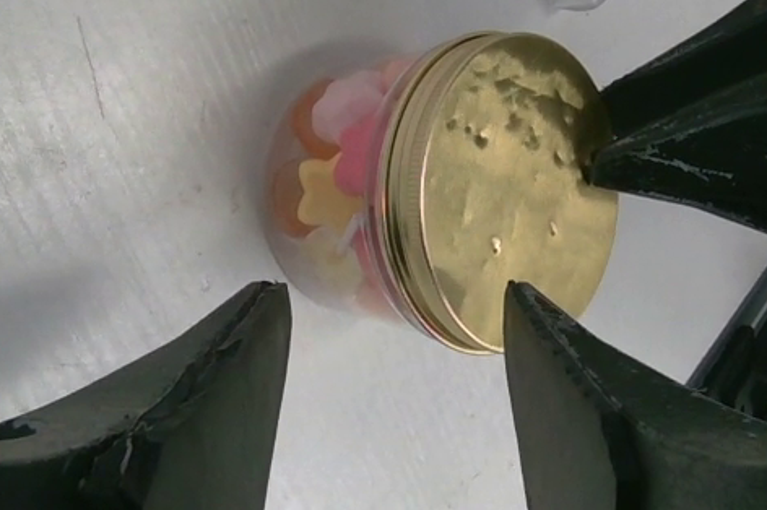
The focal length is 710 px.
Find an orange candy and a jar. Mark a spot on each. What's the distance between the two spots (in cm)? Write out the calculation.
Orange candy: at (322, 148), depth ≈ 18.4 cm
Jar: at (433, 200), depth ≈ 15.8 cm
Difference across the image ≈ 3.1 cm
Depth difference = 18.4 − 15.8 = 2.6 cm
Total distance = √(difference across the image² + depth difference²) = √(3.1² + 2.6²) = 4.0 cm
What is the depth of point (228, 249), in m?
0.20
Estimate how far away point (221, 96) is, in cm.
19.3
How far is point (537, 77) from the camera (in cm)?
17.8
